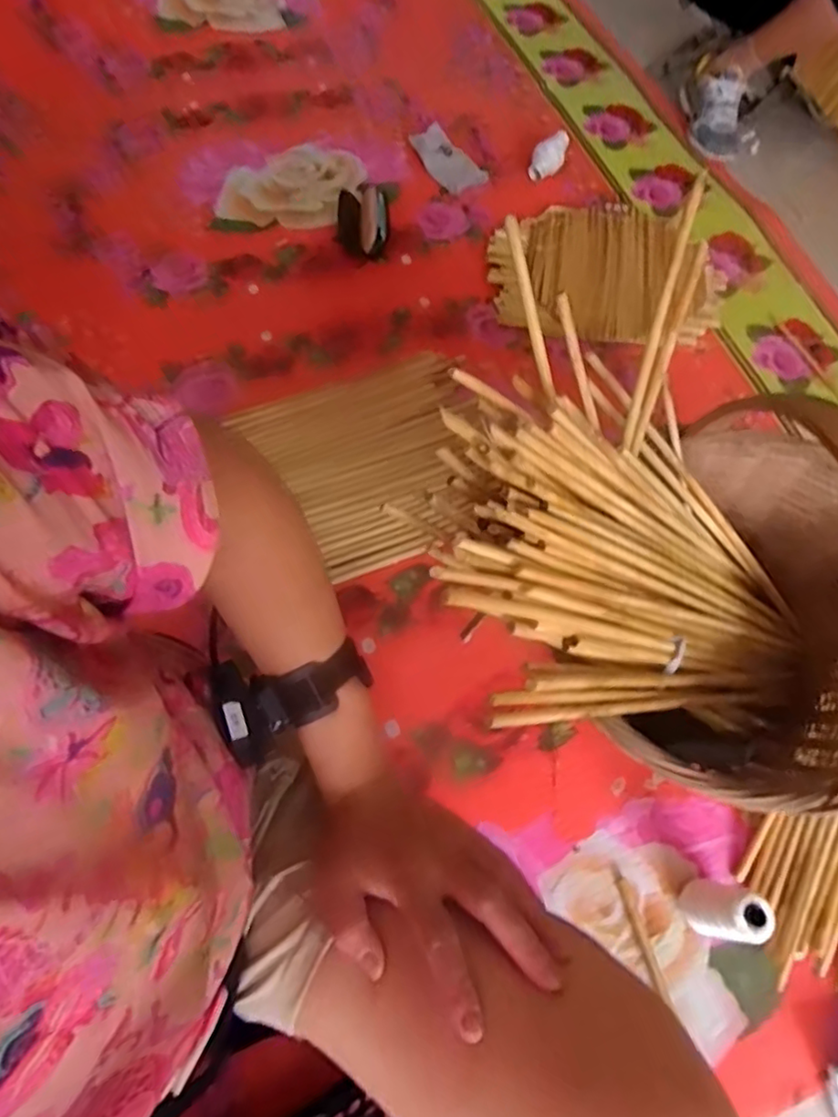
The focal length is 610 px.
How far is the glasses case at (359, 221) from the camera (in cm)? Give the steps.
Opposite edges: (367, 183), (367, 260)
Real size ~ 14.4 cm
Size in pixels = 260 - 183 = 77 px
Distance from the camera = focal length * real size / size in pixels = 610 * 14.4 / 77 = 114.1 cm
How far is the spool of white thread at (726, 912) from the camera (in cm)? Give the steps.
Opposite edges: (677, 904), (775, 922)
Real size ~ 10.9 cm
Size in pixels = sqrt((775 - 677)**2 + (922 - 904)**2) = 100 px
Distance from the camera = focal length * real size / size in pixels = 610 * 10.9 / 100 = 66.5 cm
